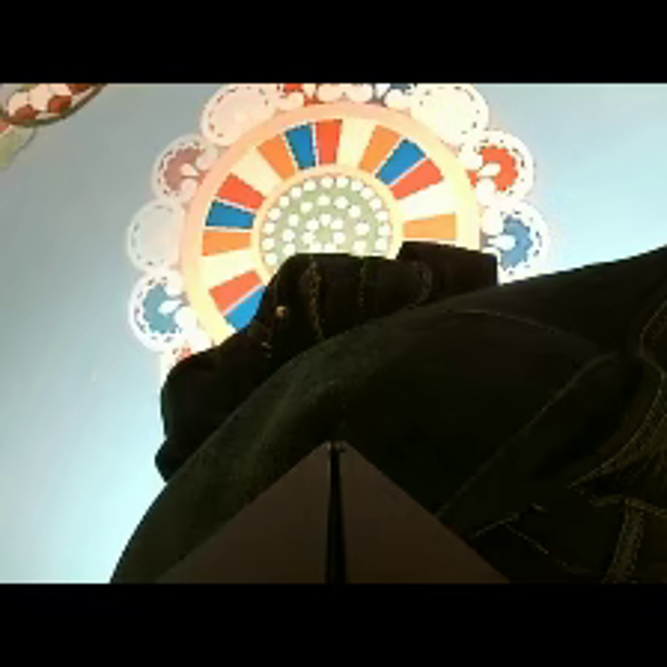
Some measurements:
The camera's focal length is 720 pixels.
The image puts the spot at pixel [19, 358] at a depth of 0.527 m.
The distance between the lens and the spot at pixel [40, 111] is 0.587 m.
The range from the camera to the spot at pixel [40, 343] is 0.527 m.
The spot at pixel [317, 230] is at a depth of 0.503 m.
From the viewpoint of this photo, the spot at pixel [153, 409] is 0.494 m away.
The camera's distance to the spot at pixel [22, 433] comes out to 0.510 m.
